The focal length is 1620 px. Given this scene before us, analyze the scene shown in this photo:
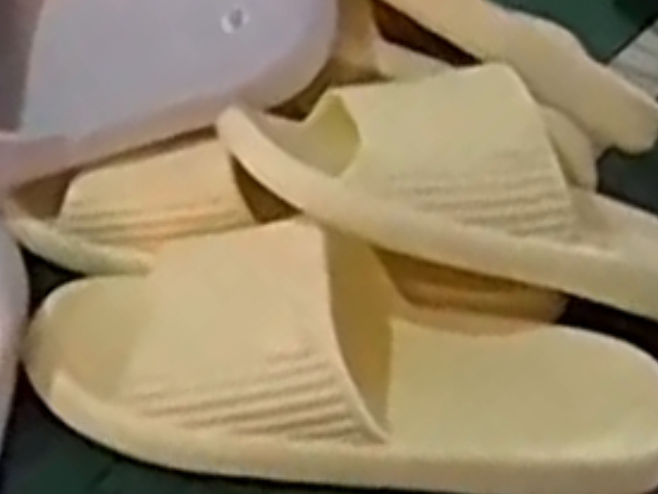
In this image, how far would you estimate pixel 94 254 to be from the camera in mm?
751

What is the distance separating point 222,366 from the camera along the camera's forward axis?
0.640m

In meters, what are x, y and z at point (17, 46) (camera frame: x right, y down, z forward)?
(-0.143, -0.092, 0.758)

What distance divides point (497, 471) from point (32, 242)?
0.840ft

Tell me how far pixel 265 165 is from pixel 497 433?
5.73 inches

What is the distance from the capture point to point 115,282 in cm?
71.3

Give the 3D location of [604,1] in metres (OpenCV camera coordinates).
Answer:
(0.187, -0.167, 1.092)

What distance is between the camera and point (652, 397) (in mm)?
675

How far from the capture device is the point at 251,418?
0.639 m

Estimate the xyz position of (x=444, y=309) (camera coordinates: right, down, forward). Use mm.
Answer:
(51, 28, 715)

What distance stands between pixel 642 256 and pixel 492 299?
80mm

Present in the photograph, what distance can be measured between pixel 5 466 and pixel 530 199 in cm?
23.8

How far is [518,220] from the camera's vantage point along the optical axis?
0.674m

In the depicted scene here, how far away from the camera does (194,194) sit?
0.728 m

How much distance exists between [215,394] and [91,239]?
142 mm

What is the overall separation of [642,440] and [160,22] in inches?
11.25

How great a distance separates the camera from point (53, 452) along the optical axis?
650mm

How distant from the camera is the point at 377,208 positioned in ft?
2.172
